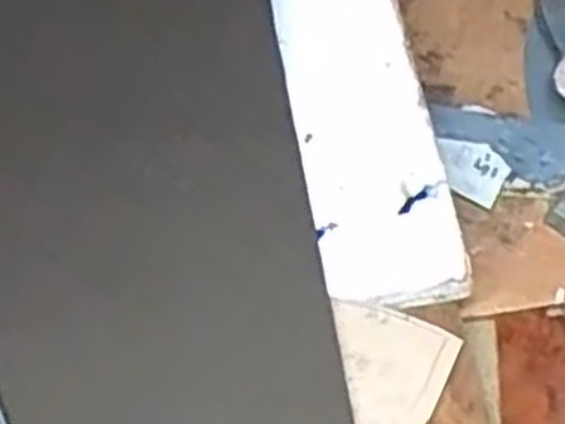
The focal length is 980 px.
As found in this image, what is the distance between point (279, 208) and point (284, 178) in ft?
0.066

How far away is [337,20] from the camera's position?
2.301 feet

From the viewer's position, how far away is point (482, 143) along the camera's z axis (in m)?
0.670

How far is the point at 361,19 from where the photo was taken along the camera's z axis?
2.299 ft

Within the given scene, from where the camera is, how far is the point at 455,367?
543 mm

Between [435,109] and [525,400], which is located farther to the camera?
[435,109]

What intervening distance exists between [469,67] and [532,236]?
15.9 cm

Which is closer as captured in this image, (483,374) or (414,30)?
(483,374)

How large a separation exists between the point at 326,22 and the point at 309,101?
77 mm

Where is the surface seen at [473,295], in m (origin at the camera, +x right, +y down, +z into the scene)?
(0.118, 0.052, 0.596)

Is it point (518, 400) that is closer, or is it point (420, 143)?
point (518, 400)

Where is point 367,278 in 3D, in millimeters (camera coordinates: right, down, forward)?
(49, 38, 566)

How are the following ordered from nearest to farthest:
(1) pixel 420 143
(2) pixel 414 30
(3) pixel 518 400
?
1. (3) pixel 518 400
2. (1) pixel 420 143
3. (2) pixel 414 30

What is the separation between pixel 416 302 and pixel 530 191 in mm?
136

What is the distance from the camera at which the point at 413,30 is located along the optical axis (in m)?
0.748

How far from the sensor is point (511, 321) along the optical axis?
585 millimetres

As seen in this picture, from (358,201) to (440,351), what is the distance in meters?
0.111

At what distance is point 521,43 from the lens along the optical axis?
2.402 feet

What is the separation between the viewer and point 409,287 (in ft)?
1.844

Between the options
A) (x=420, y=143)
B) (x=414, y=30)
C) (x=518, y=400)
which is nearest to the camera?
(x=518, y=400)

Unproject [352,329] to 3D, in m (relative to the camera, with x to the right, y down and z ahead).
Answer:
(0.039, 0.066, 0.548)

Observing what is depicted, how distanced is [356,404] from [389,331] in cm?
4.9

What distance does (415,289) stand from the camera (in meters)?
0.562
